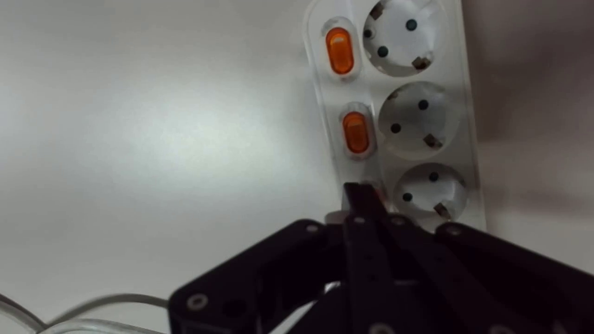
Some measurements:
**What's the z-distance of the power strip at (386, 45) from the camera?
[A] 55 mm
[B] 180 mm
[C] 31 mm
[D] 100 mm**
B

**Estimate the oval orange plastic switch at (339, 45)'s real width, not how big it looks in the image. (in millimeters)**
12 mm

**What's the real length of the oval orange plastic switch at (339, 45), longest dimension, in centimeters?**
2.2 cm

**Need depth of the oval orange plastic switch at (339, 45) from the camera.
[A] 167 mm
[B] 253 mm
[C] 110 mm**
A

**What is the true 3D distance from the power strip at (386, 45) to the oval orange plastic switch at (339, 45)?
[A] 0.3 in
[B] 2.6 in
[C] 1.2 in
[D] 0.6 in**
C

